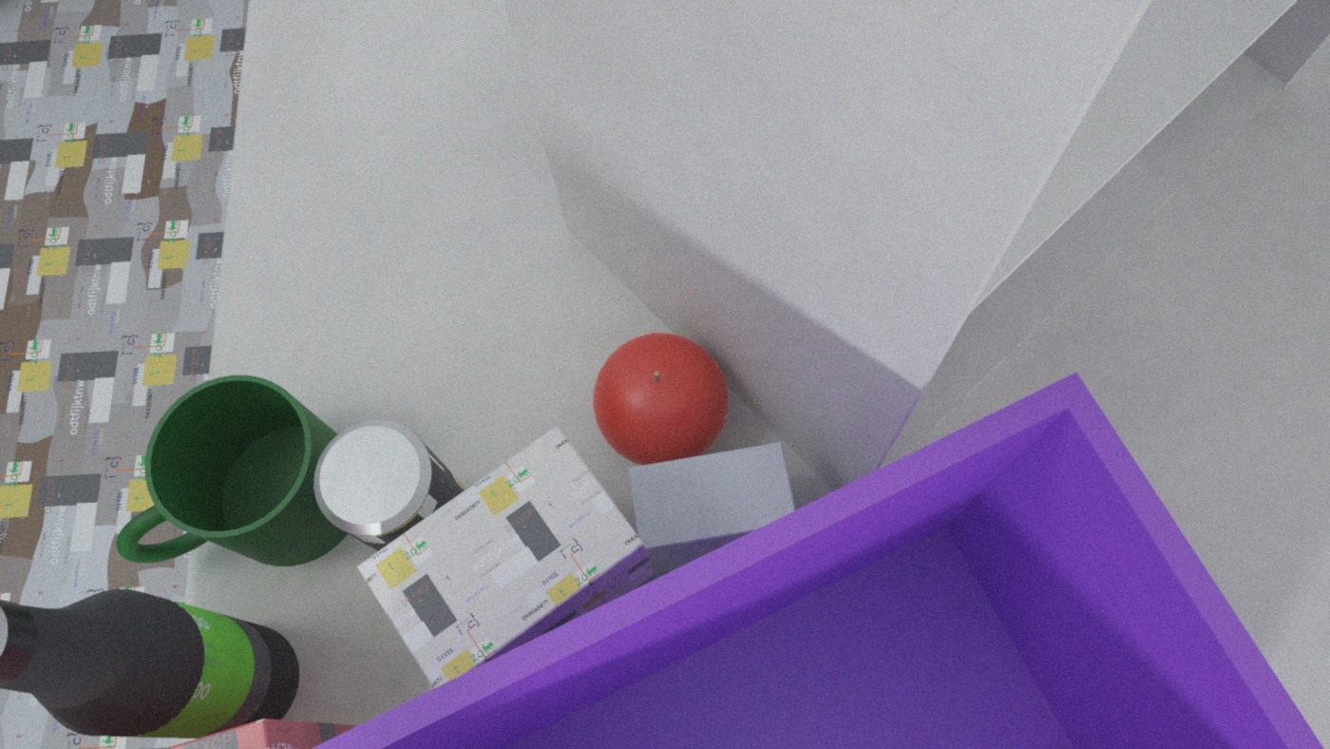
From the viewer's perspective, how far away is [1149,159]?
65.6 centimetres

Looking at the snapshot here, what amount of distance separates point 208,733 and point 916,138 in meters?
0.435

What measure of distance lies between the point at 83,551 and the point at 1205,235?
1.224 m

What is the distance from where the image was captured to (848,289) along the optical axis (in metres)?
0.388

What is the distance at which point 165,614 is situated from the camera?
455 millimetres

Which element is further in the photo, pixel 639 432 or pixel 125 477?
pixel 125 477

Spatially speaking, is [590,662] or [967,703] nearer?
[590,662]

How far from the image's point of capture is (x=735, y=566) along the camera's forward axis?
372 millimetres

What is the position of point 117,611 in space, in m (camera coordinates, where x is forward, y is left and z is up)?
(0.435, 0.222, -0.096)

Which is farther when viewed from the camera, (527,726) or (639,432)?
(639,432)

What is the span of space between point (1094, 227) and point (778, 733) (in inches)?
13.70

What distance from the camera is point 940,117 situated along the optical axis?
0.268 metres

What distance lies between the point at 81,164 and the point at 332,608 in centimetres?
112.2

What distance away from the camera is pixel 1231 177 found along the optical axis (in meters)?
0.656

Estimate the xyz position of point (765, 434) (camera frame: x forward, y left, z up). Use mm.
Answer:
(615, -57, -34)

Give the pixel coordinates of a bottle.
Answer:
(145,665)

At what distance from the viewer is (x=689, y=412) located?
556 millimetres

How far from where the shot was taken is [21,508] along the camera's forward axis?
1.292m
